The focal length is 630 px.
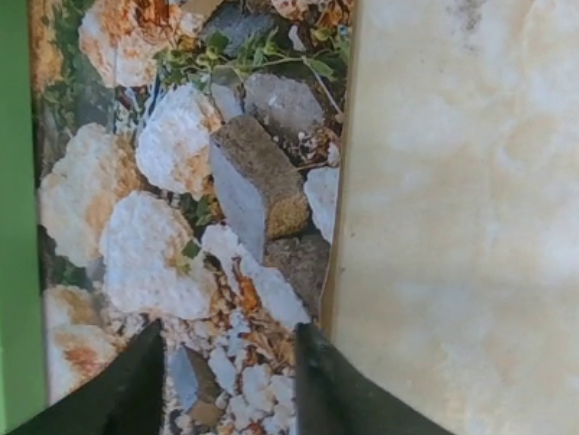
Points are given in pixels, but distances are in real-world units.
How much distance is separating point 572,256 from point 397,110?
2.22 inches

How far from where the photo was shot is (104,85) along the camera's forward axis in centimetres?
19.2

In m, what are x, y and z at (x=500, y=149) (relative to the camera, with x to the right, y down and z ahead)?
(0.052, -0.017, 0.161)

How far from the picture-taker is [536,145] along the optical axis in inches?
6.25

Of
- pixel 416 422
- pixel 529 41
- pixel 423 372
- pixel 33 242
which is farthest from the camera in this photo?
pixel 33 242

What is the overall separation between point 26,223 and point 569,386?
16.6 centimetres

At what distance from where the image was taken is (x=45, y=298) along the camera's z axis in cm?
21.2

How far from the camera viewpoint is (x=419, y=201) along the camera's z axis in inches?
6.68

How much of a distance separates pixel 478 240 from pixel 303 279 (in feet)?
0.159

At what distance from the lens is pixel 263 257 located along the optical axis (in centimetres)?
18.4

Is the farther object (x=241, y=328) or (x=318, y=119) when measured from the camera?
(x=241, y=328)

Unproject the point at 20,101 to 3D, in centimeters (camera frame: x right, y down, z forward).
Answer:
(-8.5, -3.6, 19.1)

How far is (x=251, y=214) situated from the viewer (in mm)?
183

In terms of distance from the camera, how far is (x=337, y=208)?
0.580ft

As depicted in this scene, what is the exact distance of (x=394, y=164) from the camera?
0.170 meters

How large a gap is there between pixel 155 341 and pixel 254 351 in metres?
0.066

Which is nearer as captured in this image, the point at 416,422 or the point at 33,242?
the point at 416,422

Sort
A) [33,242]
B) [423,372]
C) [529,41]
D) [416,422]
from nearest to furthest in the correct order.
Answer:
[416,422], [529,41], [423,372], [33,242]

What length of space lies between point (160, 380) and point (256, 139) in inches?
3.15

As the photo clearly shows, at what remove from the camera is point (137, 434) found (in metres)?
0.096

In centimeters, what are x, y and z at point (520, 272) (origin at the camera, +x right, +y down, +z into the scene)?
(5.8, 1.4, 16.4)

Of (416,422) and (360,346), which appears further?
(360,346)
